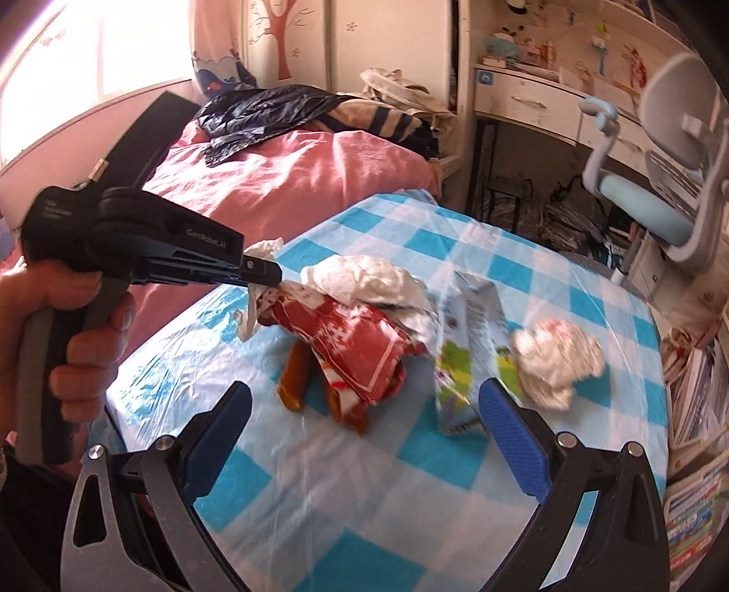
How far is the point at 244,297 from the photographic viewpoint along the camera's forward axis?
271 mm

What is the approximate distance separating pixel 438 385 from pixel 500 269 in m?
0.211

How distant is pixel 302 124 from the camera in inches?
22.49

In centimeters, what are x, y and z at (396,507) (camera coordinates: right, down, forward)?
(1.9, 12.0, 13.5)

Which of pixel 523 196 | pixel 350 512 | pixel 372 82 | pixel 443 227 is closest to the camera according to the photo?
pixel 350 512

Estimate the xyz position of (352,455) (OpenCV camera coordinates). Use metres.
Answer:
(-0.007, 0.096, 0.161)

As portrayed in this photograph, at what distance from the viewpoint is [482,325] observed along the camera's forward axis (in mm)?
201

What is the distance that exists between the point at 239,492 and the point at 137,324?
8.28 inches

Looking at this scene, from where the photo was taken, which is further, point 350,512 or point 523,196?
point 523,196

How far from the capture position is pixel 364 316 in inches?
7.47

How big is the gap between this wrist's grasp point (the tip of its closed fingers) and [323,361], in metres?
0.053

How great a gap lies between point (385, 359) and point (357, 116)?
669 millimetres

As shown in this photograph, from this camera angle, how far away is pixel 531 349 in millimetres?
188

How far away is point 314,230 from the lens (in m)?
0.369

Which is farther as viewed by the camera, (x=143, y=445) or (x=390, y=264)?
(x=390, y=264)

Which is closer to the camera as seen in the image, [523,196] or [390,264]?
[390,264]

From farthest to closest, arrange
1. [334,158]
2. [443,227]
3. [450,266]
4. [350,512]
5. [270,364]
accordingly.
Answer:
1. [334,158]
2. [443,227]
3. [450,266]
4. [270,364]
5. [350,512]

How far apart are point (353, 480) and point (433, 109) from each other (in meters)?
1.012

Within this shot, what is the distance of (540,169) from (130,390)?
173.6 centimetres

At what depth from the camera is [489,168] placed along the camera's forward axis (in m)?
1.333

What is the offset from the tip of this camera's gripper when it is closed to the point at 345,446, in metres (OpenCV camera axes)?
(-0.013, 0.055, 0.037)

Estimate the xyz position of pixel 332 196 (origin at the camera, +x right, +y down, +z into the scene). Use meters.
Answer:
(-0.053, -0.179, 0.431)

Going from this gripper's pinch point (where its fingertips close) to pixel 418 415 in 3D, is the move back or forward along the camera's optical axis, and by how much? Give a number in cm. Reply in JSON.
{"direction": "forward", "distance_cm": 5.4}

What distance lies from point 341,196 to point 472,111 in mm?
814

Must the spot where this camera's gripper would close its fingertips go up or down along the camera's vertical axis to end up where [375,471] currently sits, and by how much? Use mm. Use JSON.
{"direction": "down", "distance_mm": 67}

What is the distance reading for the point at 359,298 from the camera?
227 millimetres

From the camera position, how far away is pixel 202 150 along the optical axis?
0.544m
